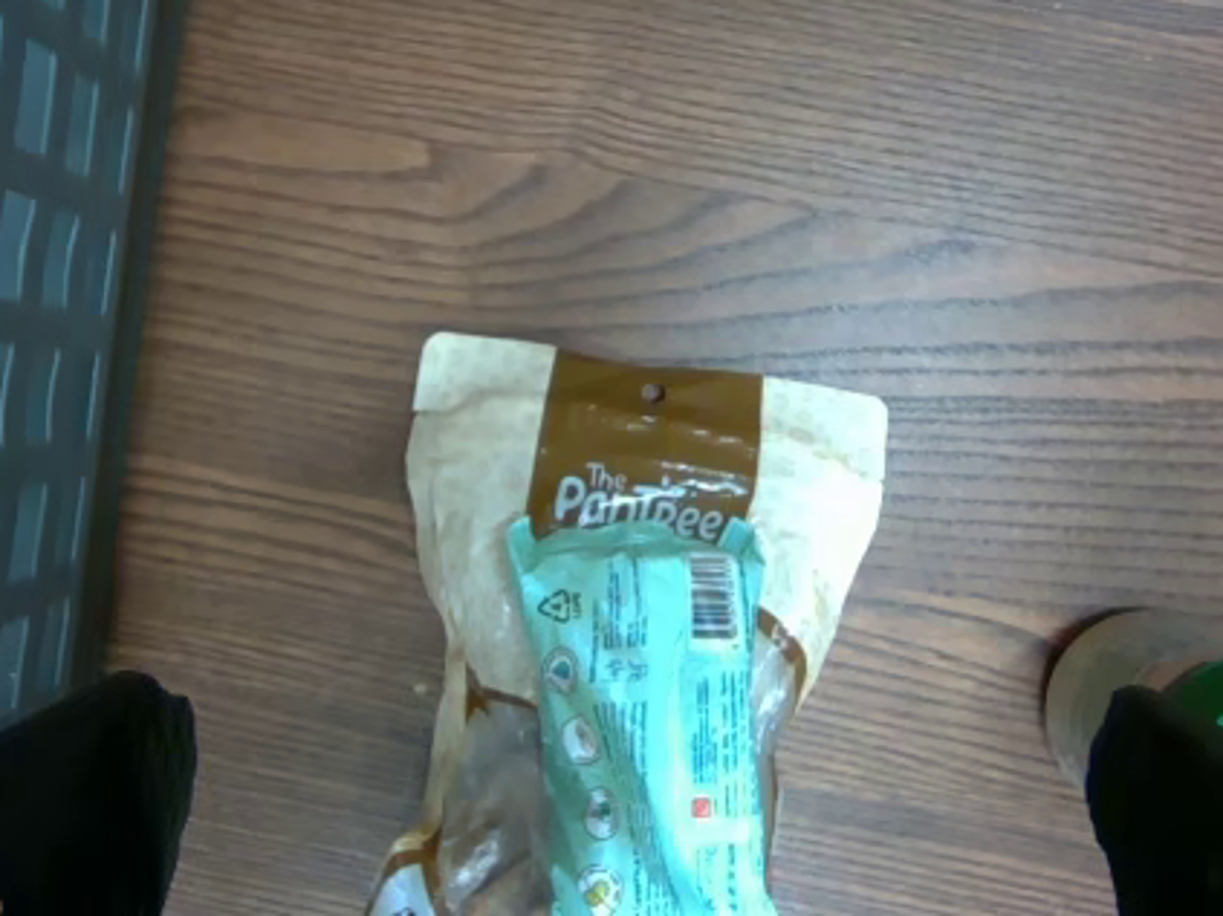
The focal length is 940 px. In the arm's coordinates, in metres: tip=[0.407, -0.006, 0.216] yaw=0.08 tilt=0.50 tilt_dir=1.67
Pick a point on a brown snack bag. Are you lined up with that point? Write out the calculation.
Brown snack bag: at (573, 440)
Spot straight below the gripper: (631, 538)
Gap right in the picture: about -0.018 m
Gap up in the picture: about 0.029 m
Picture right, in the arm's axes = (cos(yaw), sin(yaw)) = (cos(0.08), sin(0.08)) = (0.997, 0.080)
Picture up, in the arm's axes = (-sin(yaw), cos(yaw)) = (-0.080, 0.997)
Move = gap right * picture right + gap up * picture up = -0.018 * (0.997, 0.080) + 0.029 * (-0.080, 0.997) = (-0.020, 0.027) m
New position = tip + move = (0.407, -0.006) + (-0.020, 0.027) = (0.387, 0.021) m
Length of the move = sqrt((-0.020)^2 + 0.027^2) = 0.034 m
Lined up (within 0.02 m)? 0.034 >= 0.02, so no
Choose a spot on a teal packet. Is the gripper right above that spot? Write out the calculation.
Teal packet: at (637, 593)
Spot straight below the gripper: (631, 538)
Gap right in the picture: about 0.002 m
Gap up in the picture: about -0.014 m
Picture right, in the arm's axes = (cos(yaw), sin(yaw)) = (cos(0.08), sin(0.08)) = (0.997, 0.080)
Picture up, in the arm's axes = (-sin(yaw), cos(yaw)) = (-0.080, 0.997)
Move = gap right * picture right + gap up * picture up = 0.002 * (0.997, 0.080) + (-0.014) * (-0.080, 0.997) = (0.003, -0.014) m
New position = tip + move = (0.407, -0.006) + (0.003, -0.014) = (0.410, -0.020) m
Length of the move = sqrt(0.003^2 + (-0.014)^2) = 0.014 m
Lined up (within 0.02 m)? 0.014 < 0.02, so yes
